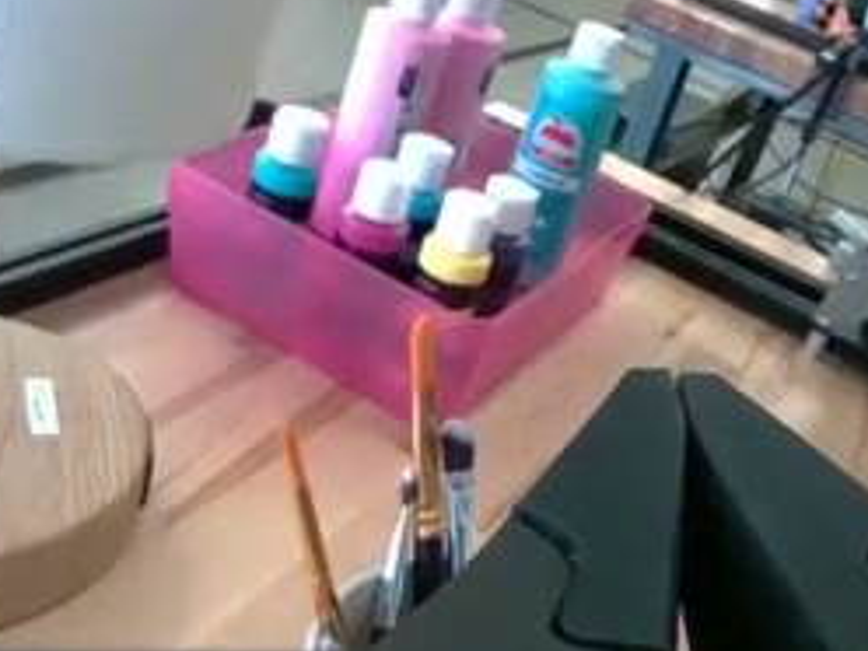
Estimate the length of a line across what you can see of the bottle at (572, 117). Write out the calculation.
True size ~ 14.9 cm
Edges: (525, 265), (602, 25)
Apparent size = sqrt((602 - 525)**2 + (265 - 25)**2) = 252 px
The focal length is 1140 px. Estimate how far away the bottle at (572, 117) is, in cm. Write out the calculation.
Distance = focal length * true size / apparent size = 1140 * 14.9 / 252 = 67.4 cm
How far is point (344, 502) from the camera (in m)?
0.473
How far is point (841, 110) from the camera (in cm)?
181.8
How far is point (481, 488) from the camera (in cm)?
51.7
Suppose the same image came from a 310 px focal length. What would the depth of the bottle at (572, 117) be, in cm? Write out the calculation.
Distance = focal length * true size / apparent size = 310 * 14.9 / 252 = 18.3 cm
